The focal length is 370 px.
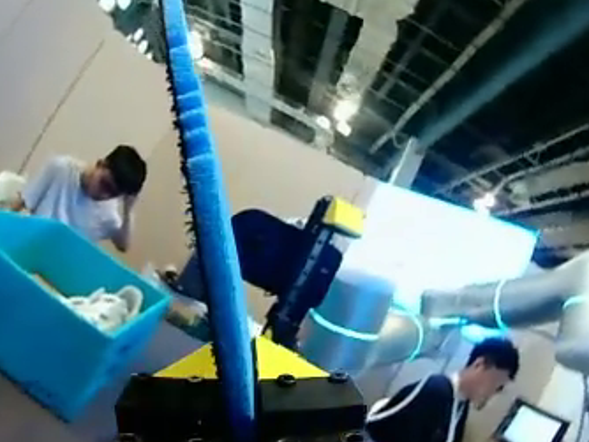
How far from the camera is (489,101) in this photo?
4354mm

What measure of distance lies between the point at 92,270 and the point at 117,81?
6.774 feet

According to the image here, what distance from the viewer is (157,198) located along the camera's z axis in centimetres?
258.9

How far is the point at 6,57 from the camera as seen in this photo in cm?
133.8

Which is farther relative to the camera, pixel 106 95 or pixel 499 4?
pixel 499 4

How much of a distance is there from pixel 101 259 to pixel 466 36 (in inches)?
189.78

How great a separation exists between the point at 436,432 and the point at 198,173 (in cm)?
161.4

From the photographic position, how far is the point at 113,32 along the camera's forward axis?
208.5 centimetres

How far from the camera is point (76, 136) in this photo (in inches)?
86.17

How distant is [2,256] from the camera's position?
344 millimetres

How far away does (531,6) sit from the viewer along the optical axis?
9.434 ft

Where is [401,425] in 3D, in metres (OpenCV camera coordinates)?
(0.444, 0.812, 1.286)

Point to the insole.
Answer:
(200,205)

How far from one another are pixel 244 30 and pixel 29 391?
6.391 m

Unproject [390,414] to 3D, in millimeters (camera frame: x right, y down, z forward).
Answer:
(403, 775, 1321)

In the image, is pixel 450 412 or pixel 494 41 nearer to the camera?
pixel 450 412

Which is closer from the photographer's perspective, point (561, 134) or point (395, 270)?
point (395, 270)

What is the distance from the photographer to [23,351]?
1.125 feet
